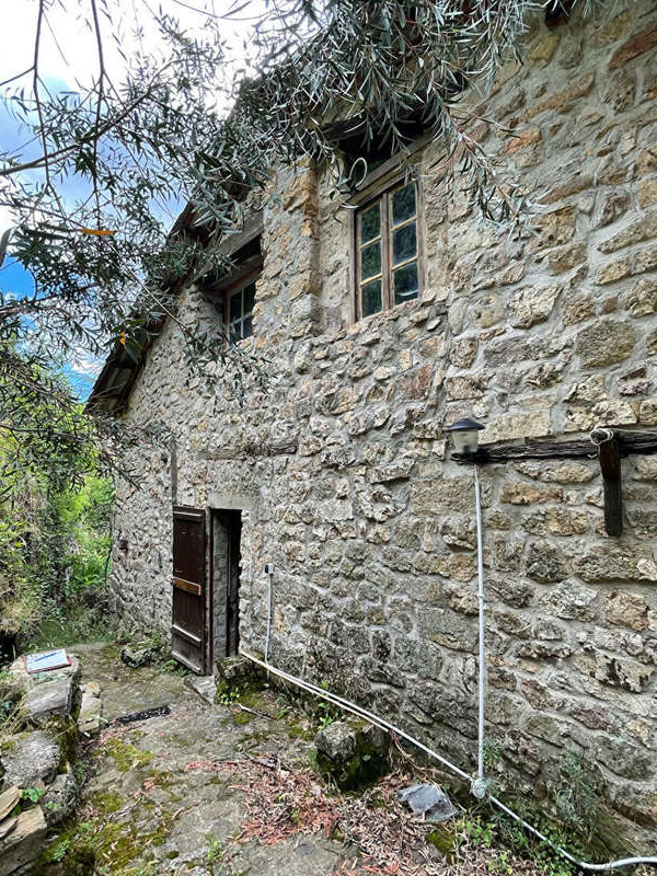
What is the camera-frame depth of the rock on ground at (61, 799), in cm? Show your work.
Edge pixels: (59, 773), (59, 825)
Real size parallel to the image plane: about 25.9 cm
Size in the image = 825 - 773 = 52 px
Focal length: about 450 px
Depth = focal length * real size / size in the image = 450 * 25.9 / 52 = 224.1 cm
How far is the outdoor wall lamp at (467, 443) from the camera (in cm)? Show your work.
Edge pixels: (467, 417), (468, 463)
Real size parallel to the image plane: about 23.2 cm
Size in the image = sqrt((468 - 467)^2 + (463 - 417)^2) = 46 px
Depth = focal length * real size / size in the image = 450 * 23.2 / 46 = 227.0 cm
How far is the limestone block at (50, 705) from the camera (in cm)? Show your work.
Edge pixels: (22, 702), (74, 702)
Real size parallel to the image plane: about 32.0 cm
Size in the image = 74 - 22 = 52 px
Depth = focal length * real size / size in the image = 450 * 32.0 / 52 = 276.9 cm
